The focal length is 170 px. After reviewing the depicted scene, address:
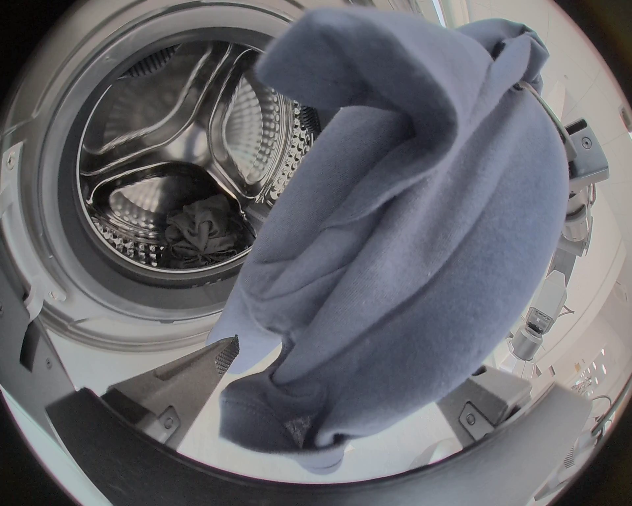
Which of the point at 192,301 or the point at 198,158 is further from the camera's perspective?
the point at 198,158

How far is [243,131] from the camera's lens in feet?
1.091

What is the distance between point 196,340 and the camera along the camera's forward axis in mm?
213

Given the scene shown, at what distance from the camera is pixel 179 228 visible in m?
0.266

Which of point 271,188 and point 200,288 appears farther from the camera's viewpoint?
point 271,188

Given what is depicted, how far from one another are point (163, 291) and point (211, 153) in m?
0.301

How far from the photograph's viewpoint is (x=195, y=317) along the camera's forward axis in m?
0.188

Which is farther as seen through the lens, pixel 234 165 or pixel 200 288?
pixel 234 165

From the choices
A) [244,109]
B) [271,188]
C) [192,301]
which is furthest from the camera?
[271,188]

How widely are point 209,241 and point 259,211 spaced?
0.625 feet

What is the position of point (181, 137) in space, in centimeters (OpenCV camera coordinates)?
(-26.1, -22.4, 23.7)

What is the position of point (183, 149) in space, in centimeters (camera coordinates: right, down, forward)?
(-26.7, -21.0, 25.9)

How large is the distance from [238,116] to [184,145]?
0.133 metres

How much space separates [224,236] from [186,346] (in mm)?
202

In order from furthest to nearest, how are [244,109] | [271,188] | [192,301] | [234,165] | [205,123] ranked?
[271,188]
[234,165]
[244,109]
[205,123]
[192,301]

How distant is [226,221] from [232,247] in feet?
0.187

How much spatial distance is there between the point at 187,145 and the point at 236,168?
14.1cm

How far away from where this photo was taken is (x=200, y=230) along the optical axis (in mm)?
265

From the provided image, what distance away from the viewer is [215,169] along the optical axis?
1.124 feet

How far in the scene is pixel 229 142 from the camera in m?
0.320

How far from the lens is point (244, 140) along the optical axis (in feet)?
1.153

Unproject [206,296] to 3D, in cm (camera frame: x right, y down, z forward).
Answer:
(-15.5, 6.3, 21.3)

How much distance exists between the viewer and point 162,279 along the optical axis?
18.2 centimetres
